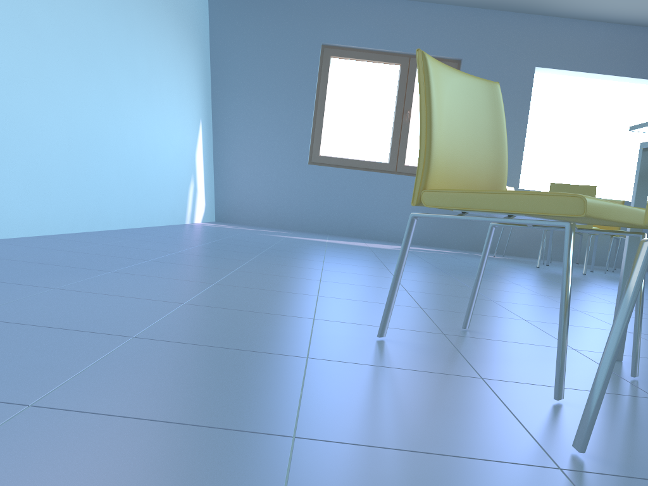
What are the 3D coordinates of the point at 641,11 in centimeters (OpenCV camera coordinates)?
(305, -222, 538)

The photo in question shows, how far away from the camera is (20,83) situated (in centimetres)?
245

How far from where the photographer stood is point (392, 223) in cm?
594

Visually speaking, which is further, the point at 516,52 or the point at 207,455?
the point at 516,52

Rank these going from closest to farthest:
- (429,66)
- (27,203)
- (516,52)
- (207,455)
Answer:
(207,455), (429,66), (27,203), (516,52)

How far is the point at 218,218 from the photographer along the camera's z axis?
597 centimetres

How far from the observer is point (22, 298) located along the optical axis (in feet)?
4.47

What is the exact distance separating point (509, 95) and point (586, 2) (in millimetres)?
1069

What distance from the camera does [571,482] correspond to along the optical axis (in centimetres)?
70

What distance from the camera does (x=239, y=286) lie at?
190 cm

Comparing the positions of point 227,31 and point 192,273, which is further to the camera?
point 227,31

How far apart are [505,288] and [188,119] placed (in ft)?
10.8

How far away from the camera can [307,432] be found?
2.50 feet

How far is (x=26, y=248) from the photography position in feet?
7.36

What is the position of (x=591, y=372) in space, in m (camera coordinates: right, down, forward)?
(0.61, 0.29, 1.28)

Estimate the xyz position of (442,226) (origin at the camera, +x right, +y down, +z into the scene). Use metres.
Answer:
(1.26, -0.17, 5.94)

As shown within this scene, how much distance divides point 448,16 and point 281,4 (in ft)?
5.66

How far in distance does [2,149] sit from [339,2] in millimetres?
4291

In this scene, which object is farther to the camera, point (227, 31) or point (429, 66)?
point (227, 31)

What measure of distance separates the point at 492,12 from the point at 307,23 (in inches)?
74.9

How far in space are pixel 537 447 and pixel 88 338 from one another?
82cm

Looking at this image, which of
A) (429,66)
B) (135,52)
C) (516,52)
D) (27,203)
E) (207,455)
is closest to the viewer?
(207,455)

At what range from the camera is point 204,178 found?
217 inches
